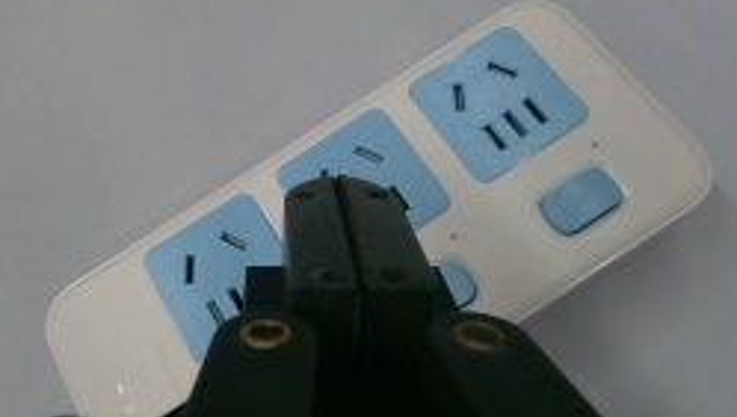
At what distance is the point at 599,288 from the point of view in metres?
0.187

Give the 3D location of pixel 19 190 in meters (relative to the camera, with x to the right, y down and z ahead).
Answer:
(-0.121, -0.006, 0.207)

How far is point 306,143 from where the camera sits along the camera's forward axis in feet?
0.564

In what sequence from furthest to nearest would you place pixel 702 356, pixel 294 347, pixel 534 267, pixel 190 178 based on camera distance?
pixel 190 178
pixel 702 356
pixel 534 267
pixel 294 347

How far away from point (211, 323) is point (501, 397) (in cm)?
10.7

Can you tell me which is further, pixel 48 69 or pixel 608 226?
pixel 48 69

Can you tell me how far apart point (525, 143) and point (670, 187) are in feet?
0.112

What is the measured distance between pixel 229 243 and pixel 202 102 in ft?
0.226

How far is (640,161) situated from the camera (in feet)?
0.546

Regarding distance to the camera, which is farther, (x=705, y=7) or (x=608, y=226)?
(x=705, y=7)

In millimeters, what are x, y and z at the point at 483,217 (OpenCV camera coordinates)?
(27, 2, 163)

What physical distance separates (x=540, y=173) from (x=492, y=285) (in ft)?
0.101

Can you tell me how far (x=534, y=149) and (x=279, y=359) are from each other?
0.386ft

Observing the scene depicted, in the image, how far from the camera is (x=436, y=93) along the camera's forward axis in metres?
0.173

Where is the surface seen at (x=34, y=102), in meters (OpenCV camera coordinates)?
(-0.121, -0.039, 0.217)

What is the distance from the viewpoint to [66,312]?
161 millimetres

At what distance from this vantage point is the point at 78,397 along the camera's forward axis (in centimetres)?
15.5

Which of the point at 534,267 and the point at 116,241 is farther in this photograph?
the point at 116,241

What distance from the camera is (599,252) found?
6.33 inches

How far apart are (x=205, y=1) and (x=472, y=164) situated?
119 mm

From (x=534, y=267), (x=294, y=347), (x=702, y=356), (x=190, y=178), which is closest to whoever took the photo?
(x=294, y=347)

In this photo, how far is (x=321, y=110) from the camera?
0.680 ft

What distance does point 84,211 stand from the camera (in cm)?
20.3
